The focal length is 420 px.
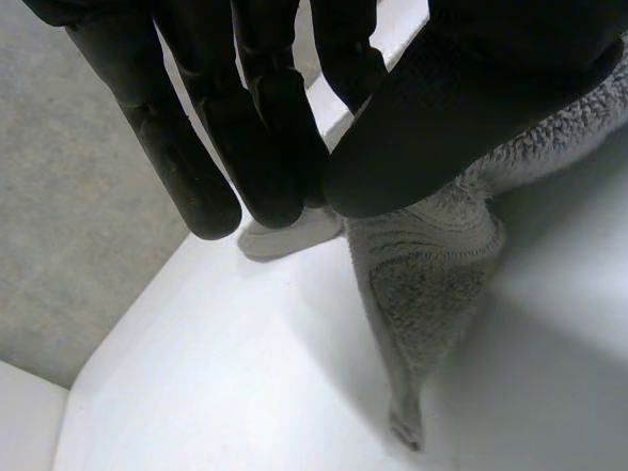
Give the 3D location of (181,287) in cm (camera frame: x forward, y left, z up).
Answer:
(52.4, 16.5, -6.5)

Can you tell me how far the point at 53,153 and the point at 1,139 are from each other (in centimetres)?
5.8

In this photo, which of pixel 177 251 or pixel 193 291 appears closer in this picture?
pixel 193 291

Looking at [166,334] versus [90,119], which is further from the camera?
[90,119]

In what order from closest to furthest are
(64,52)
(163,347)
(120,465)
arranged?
1. (120,465)
2. (163,347)
3. (64,52)

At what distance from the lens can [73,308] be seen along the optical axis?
0.612 m

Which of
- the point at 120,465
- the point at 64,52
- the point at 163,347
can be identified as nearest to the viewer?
the point at 120,465

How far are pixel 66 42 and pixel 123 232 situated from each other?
0.261 m

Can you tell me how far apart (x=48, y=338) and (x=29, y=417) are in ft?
0.404

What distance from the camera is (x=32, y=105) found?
1.789 ft

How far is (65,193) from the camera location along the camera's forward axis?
58.0cm

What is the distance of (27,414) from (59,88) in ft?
1.358

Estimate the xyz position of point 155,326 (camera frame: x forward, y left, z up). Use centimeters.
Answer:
(50.6, 19.0, -10.9)

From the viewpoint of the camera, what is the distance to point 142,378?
0.434 meters

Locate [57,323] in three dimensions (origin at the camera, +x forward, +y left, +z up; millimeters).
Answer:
(607, 369, -126)

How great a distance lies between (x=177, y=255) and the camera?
62.2cm

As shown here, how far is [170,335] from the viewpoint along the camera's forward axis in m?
0.450

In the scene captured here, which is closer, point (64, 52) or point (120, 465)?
point (120, 465)

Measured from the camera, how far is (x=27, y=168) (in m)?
0.556

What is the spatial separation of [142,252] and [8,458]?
0.289m

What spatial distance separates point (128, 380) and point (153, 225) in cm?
25.0

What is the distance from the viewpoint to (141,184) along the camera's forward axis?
0.617 metres

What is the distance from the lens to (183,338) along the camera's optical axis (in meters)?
0.418
